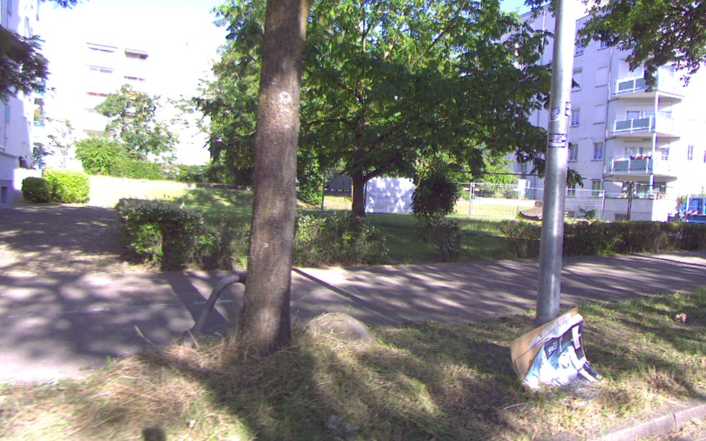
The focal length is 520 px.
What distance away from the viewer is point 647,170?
118ft

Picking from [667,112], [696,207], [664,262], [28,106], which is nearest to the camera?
[664,262]

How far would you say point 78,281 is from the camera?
679 centimetres

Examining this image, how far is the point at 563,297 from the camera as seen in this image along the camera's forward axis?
774cm

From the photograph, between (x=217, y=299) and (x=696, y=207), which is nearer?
(x=217, y=299)

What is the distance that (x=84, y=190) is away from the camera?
2394 cm

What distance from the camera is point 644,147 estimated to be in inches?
1519

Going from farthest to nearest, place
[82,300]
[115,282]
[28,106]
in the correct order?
[28,106]
[115,282]
[82,300]

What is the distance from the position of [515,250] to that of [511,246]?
98 cm

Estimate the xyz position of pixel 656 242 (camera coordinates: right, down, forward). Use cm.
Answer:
(931, 64, 1598)

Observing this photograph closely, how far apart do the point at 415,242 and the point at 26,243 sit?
8.41m

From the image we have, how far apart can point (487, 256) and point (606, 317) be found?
5.68 meters

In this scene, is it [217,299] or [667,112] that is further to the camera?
[667,112]

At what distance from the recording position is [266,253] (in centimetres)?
363

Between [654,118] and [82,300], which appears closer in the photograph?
[82,300]

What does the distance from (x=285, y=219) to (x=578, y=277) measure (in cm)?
762

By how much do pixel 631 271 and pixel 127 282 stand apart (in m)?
9.58

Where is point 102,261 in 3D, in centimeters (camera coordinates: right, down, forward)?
(-397, 63, 822)

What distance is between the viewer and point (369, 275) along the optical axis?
343 inches

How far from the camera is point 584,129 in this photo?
40.9 m

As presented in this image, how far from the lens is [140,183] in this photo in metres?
35.0

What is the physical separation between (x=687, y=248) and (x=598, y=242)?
3811 millimetres

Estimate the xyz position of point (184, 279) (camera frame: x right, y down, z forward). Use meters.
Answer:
(-2.44, 0.81, 7.48)
